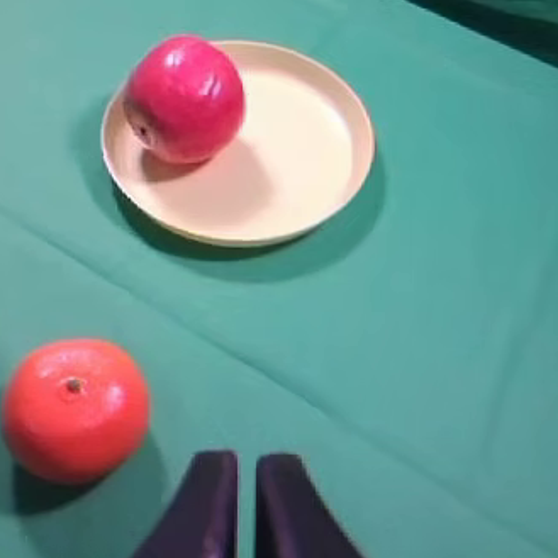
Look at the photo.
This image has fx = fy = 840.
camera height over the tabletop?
43.6 cm
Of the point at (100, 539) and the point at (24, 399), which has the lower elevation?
the point at (100, 539)
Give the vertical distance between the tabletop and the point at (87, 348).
4.8 cm
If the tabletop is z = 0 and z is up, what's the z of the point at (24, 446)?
4.1 cm
